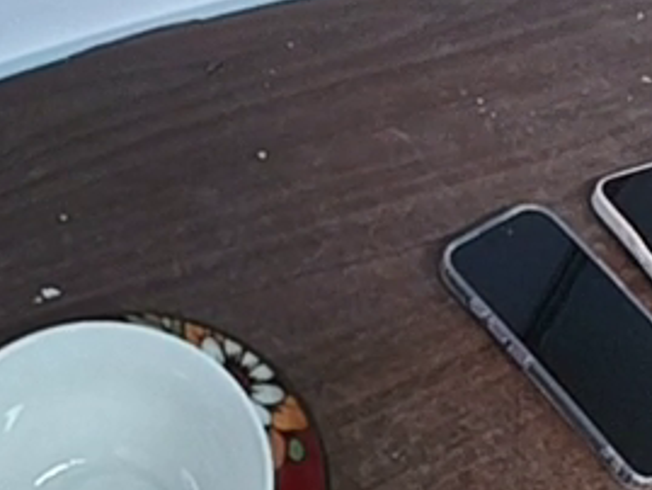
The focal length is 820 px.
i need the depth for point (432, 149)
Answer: 0.460 m
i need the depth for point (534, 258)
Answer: 0.400 m
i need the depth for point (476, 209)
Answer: 0.431 m
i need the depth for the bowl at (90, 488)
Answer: 0.280 m
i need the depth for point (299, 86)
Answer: 0.484 m
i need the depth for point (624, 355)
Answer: 0.368 m
